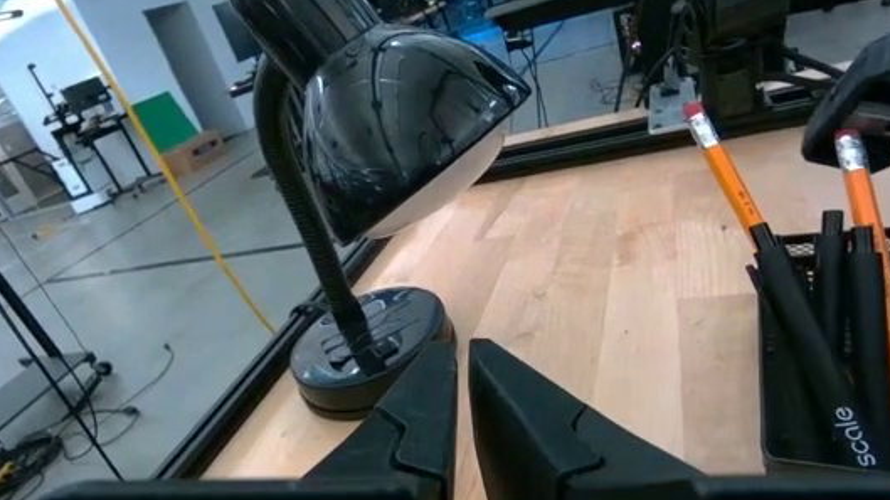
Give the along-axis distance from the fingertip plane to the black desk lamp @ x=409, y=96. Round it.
18 cm in the pointing direction.
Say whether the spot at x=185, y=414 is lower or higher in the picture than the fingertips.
The spot at x=185, y=414 is lower in the picture.
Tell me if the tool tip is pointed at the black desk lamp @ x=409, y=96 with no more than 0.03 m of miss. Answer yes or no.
No.
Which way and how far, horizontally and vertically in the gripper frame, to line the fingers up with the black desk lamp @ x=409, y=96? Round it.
Move the gripper 1 cm left and 4 cm up.
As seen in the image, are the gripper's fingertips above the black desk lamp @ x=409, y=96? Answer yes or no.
No.
